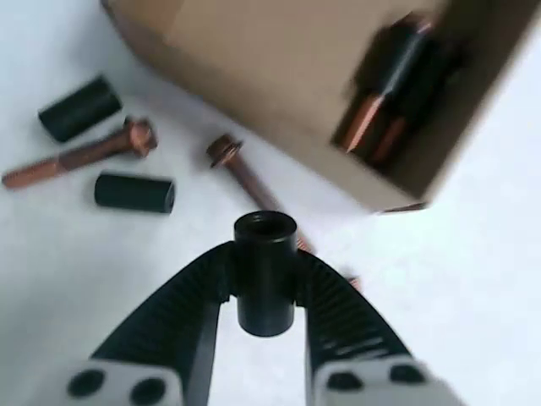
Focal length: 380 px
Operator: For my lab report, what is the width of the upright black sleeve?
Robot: About 2.1 centimetres
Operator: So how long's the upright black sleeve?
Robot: About 4.4 centimetres
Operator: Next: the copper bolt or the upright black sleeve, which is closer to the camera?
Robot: The upright black sleeve
